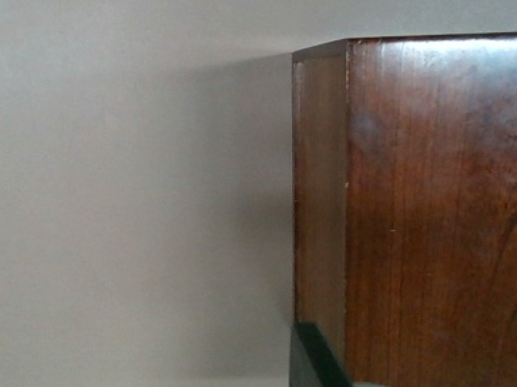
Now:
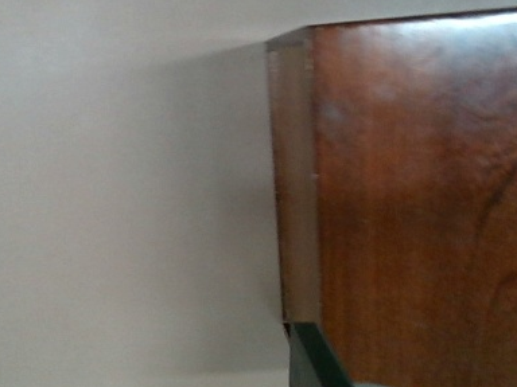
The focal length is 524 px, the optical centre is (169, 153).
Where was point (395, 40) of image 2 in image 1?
[431, 57]
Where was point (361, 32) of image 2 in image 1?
[399, 48]
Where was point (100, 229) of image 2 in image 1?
[119, 228]
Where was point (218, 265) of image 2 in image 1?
[234, 270]
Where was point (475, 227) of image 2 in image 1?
[499, 242]
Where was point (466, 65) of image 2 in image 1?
[498, 84]
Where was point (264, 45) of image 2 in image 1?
[291, 55]
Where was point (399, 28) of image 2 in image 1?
[435, 46]
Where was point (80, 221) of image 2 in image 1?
[99, 219]
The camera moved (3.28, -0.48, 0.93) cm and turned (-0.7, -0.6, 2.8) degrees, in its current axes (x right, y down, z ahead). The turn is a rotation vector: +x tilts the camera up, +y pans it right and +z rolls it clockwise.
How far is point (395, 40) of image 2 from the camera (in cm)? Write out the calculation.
In image 1: (431, 57)
Lens distortion: small
Without the rotation = (431, 57) rotated by (0.7, 0.6, -2.8) degrees = (433, 37)
Shift in x = 433 - 395 = 38 px
Pixels from centre = 433 - 169 = 264 px
Depth = (focal length × move right - pixels from centre × move ahead) / shift = (524 × 3.28 - 264 × 0.93) / 38 = (1718.72 - 245.52) / 38 = 1473.2 / 38 = 38.8 cm
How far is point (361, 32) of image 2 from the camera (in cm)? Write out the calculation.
In image 1: (399, 48)
Lens distortion: small
Without the rotation = (399, 48) rotated by (0.7, 0.6, -2.8) degrees = (401, 29)
Shift in x = 401 - 361 = 40 px
Pixels from centre = 401 - 169 = 232 px
Depth = (focal length × move right - pixels from centre × move ahead) / shift = (524 × 3.28 - 232 × 0.93) / 40 = (1718.72 - 215.76) / 40 = 1502.96 / 40 = 37.6 cm
